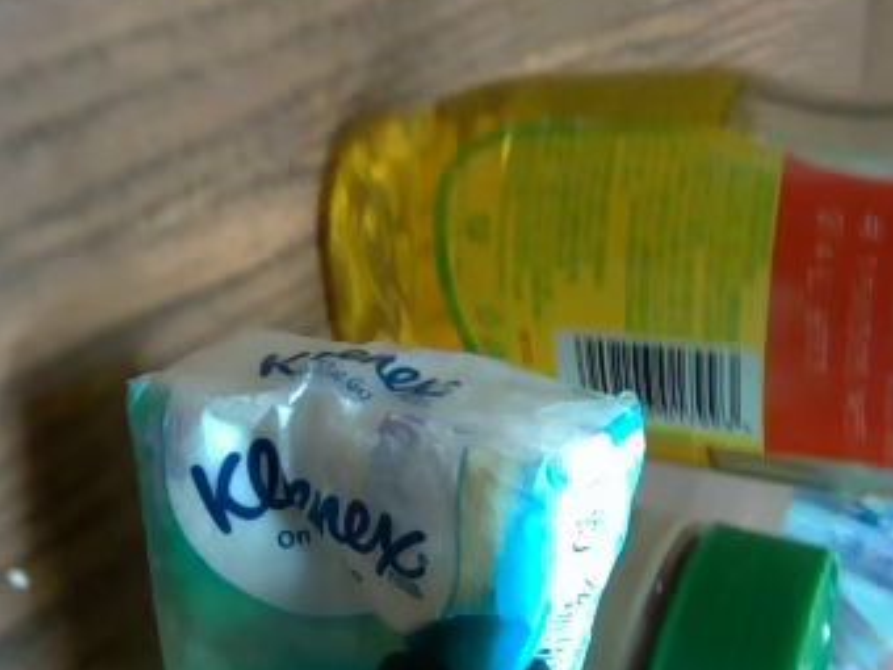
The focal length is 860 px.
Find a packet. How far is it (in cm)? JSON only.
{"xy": [390, 484], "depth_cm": 8.2}
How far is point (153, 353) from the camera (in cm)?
12.2
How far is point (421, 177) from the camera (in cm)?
14.0
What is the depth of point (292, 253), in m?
0.144
